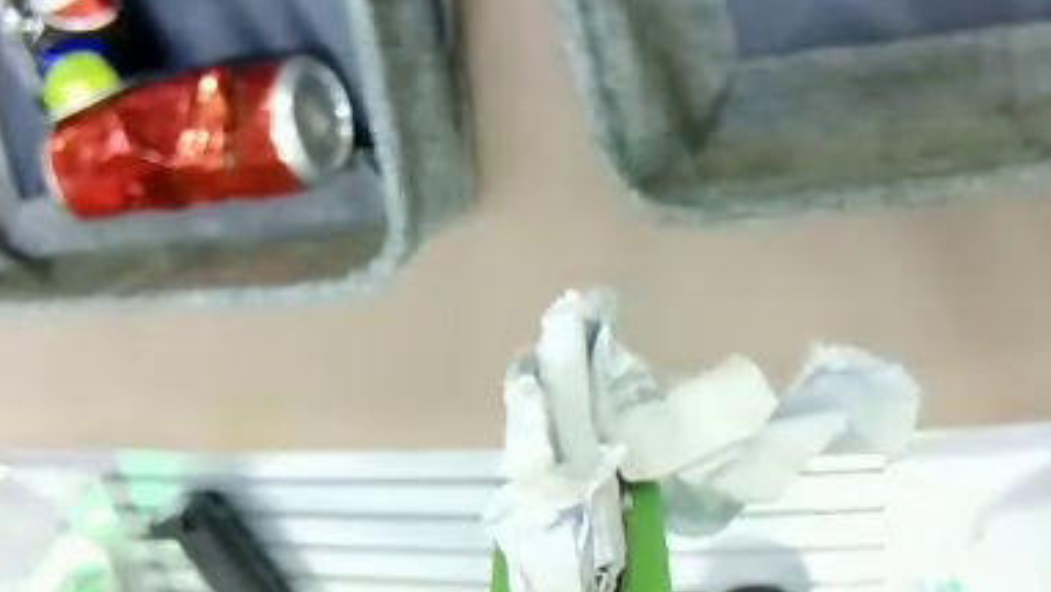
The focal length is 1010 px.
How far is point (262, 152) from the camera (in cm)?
37.0
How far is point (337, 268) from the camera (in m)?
0.367
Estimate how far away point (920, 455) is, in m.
0.566
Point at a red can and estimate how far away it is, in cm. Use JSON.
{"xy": [259, 128], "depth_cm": 36.8}
